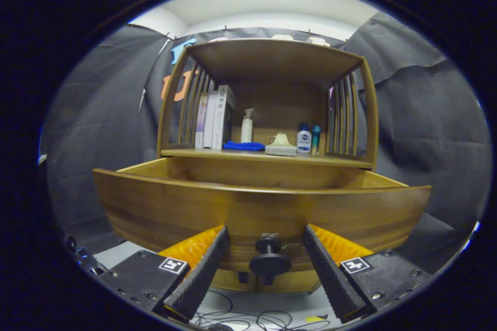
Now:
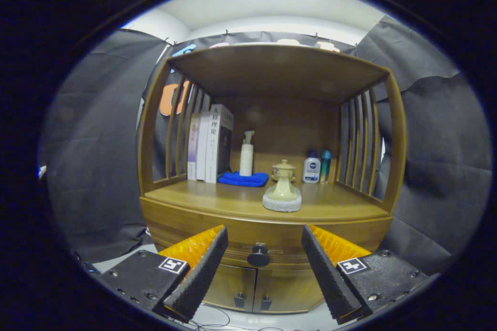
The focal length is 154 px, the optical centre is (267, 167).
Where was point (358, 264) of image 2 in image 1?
on the gripper
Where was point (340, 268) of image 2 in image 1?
on the gripper
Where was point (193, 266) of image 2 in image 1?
on the gripper
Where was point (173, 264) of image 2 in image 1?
on the gripper
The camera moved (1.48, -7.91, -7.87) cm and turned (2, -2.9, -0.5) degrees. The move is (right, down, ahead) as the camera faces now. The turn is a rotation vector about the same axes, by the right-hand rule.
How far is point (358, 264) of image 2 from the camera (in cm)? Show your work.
In image 1: it moves with the camera, so can't triangulate
Estimated depth: about 6.2 cm
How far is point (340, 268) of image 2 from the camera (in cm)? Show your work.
In image 1: it moves with the camera, so can't triangulate
Estimated depth: about 6.4 cm
